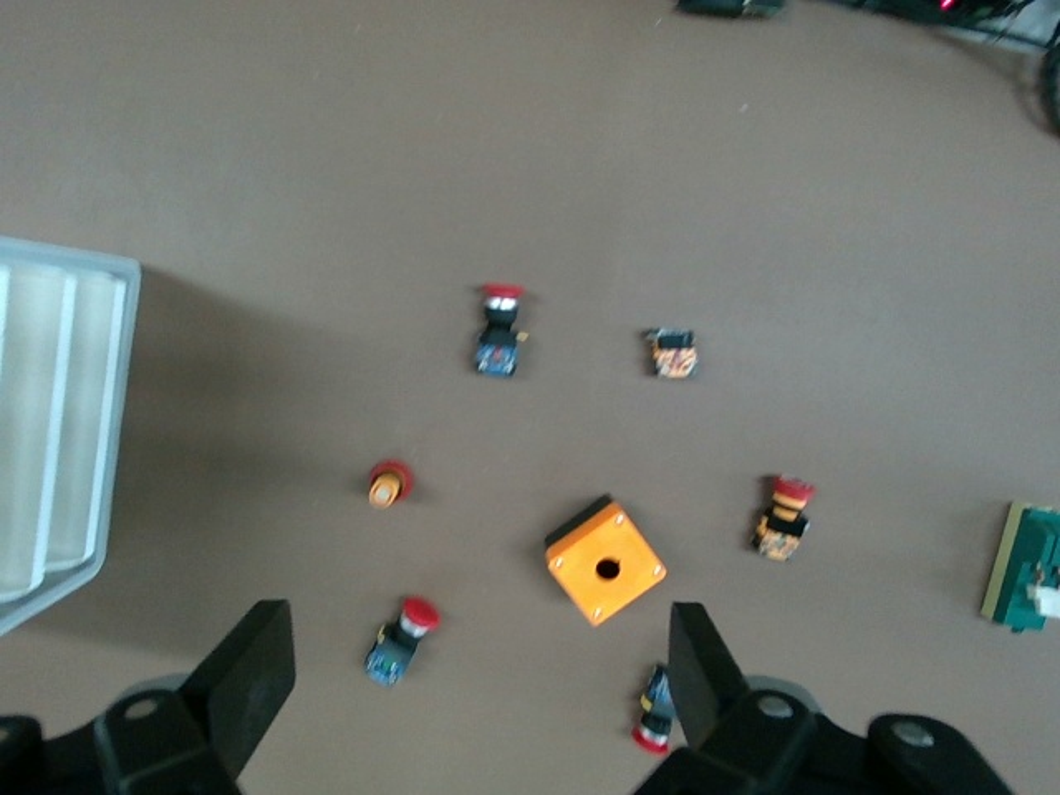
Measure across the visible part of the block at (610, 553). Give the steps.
Real span ~ 8.0 cm
Endpoints: (563, 588), (638, 533)
Span in pixels = sqrt((638 - 563)**2 + (588 - 533)**2) = 93 px
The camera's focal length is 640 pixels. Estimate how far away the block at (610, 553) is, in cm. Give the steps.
Distance from the camera = focal length * real span / span in pixels = 640 * 8.0 / 93 = 55.1 cm
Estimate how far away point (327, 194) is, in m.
0.559
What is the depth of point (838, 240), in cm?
59.0
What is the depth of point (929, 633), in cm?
64.8
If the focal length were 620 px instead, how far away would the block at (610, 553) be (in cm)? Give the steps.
Distance from the camera = focal length * real span / span in pixels = 620 * 8.0 / 93 = 53.3 cm
